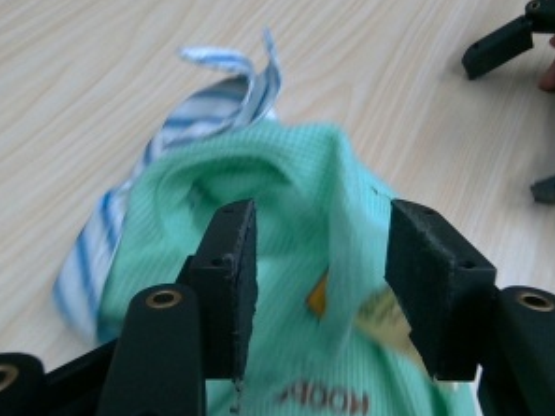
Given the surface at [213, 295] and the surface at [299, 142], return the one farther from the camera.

the surface at [299, 142]

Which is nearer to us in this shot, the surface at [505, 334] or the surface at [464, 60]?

the surface at [505, 334]

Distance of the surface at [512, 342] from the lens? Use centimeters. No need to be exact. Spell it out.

six centimetres

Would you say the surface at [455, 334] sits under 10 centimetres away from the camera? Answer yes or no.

yes

